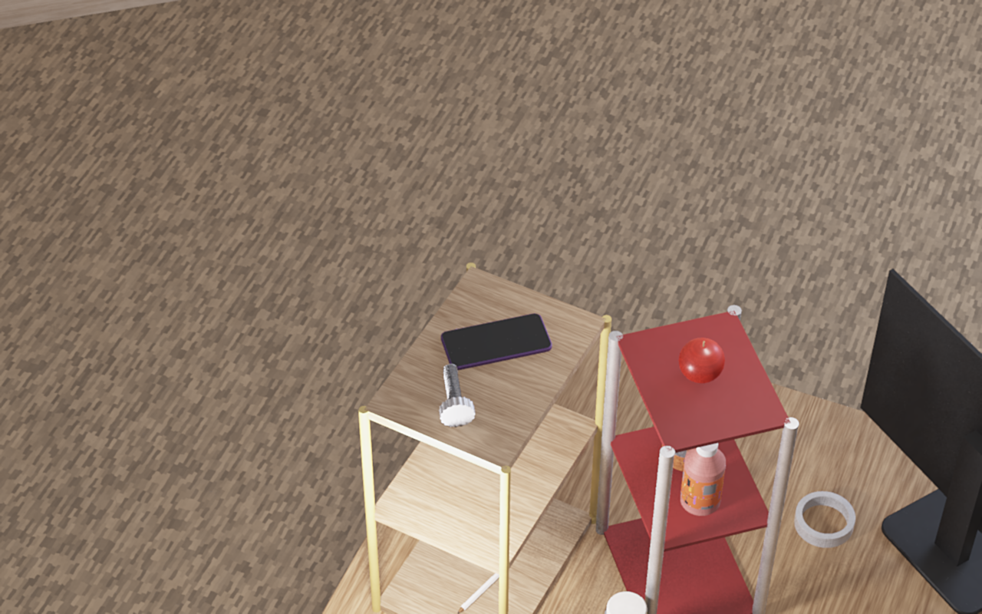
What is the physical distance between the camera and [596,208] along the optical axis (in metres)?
5.01

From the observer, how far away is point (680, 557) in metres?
3.30

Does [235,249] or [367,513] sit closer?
[367,513]

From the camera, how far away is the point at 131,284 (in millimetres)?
4836

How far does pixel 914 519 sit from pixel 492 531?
0.76 m

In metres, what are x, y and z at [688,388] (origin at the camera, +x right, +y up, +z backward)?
(0.281, -0.116, -2.928)

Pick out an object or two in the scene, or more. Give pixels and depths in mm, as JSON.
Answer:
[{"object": "bolt", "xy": [455, 403], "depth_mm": 2825}]

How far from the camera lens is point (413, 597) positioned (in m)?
3.23

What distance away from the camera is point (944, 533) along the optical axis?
10.742 feet

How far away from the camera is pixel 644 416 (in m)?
3.50

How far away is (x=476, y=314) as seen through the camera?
9.846 ft

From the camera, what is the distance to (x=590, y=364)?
3.58 meters

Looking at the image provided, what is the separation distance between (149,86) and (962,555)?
278.4cm

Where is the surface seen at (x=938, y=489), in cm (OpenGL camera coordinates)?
(73.6, -29.9, -338.8)

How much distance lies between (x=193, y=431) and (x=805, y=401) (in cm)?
156.6

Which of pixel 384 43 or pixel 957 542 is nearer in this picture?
pixel 957 542

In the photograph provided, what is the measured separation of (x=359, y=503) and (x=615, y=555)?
120.4cm

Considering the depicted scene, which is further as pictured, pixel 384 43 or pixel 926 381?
pixel 384 43
